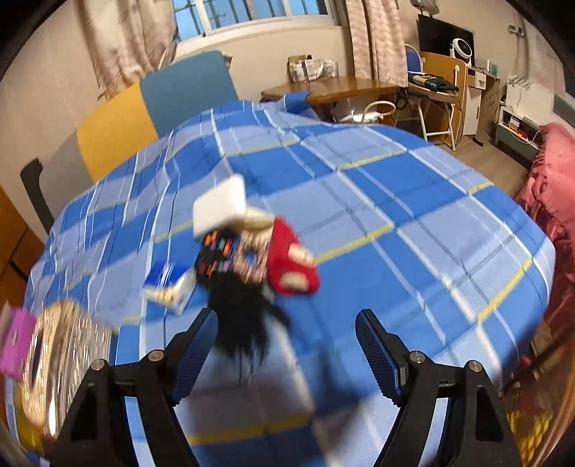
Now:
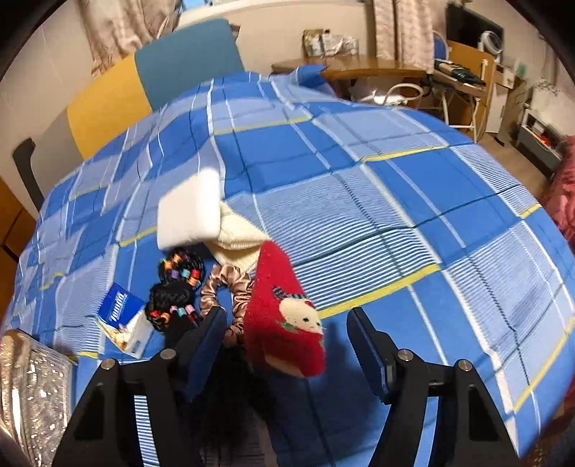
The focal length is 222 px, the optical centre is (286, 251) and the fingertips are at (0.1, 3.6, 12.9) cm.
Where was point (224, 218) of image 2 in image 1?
[245, 210]
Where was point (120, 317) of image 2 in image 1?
[168, 279]
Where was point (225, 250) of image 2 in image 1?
[248, 229]
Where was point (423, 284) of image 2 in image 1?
[381, 238]
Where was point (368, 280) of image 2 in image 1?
[344, 238]
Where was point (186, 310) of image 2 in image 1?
[224, 267]
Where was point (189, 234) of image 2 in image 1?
[222, 222]
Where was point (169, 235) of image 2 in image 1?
[206, 223]
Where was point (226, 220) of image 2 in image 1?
[247, 211]
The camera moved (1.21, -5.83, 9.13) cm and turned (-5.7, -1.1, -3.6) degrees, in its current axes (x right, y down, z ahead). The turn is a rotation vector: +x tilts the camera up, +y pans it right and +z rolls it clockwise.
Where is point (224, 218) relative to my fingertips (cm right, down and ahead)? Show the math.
Match in image 1: (245, 210)
Lens distortion: small
Without the rotation = (245, 210) rotated by (5.7, 1.1, 3.6) degrees = (252, 184)
Disparity in y = 184 - 218 = -34 px
Pixels from centre = 184 - 251 = -67 px
Depth = (focal length * move down - pixels from centre * move ahead) / disparity = (222 * (-5.83) - (-67) * 9.13) / (-34) = (-1294.26 - (-611.71)) / (-34) = -682.55 / (-34) = 20.1 cm
Right of the camera: about -5.8 cm
Down from the camera: about -3.1 cm
Offset = (right, down, depth) - fingertips = (-5.8, -3.1, 20.1) - (0.1, 3.6, 12.9) = (-5.9, -6.7, 7.2) cm
Between the fingers? no
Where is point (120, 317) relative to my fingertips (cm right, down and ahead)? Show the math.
Match in image 1: (168, 279)
Lens distortion: too large to triangulate
Depth by eye: about 15.5 cm
Right of the camera: about -15.3 cm
Down from the camera: about 6.1 cm
Offset = (right, down, depth) - fingertips = (-15.3, 6.1, 15.5) - (0.1, 3.6, 12.9) = (-15.4, 2.5, 2.6) cm
Between the fingers? no
